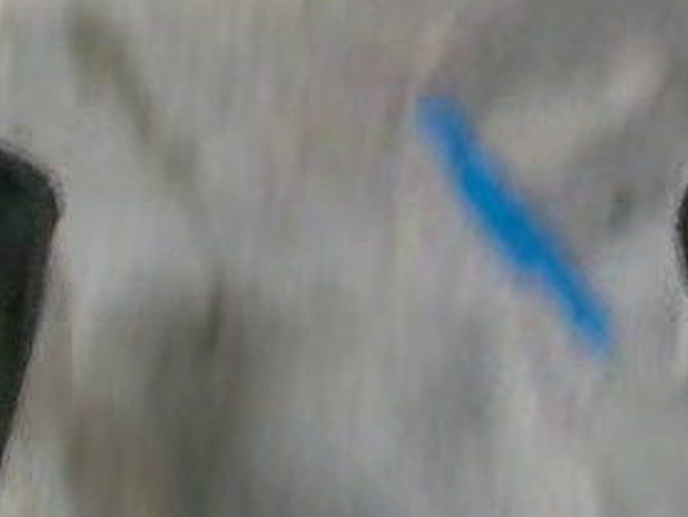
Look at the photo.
Give me the depth of the blue strip near (513, 223). (in millimetres) A rough figure will do. 779 millimetres
How distant is the blue strip near (513, 223) from point (516, 508), in millimetres? A rough figure will do. 205 millimetres
Tell me the distance from the camera to point (567, 458). (in millimetres) A rough figure will do. 747 millimetres
